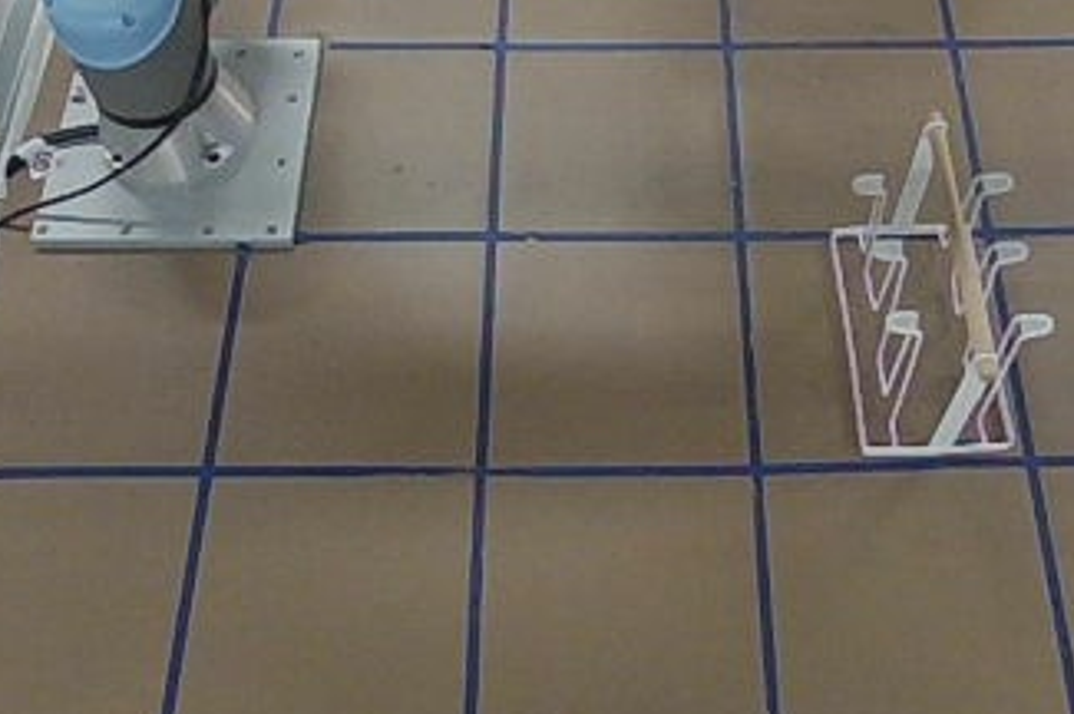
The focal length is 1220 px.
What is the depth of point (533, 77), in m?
1.28
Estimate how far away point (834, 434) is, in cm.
107.7
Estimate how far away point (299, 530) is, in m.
1.04
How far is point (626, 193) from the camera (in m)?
1.20
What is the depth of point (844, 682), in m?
0.97
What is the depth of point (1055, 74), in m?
1.27
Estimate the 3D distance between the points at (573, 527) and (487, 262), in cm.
27.5
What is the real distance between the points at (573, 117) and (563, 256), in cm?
16.8
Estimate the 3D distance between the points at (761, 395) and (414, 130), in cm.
45.0
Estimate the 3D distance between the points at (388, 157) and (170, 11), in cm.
26.4
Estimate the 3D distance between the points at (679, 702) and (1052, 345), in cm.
47.1
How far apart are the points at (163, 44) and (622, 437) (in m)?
0.52
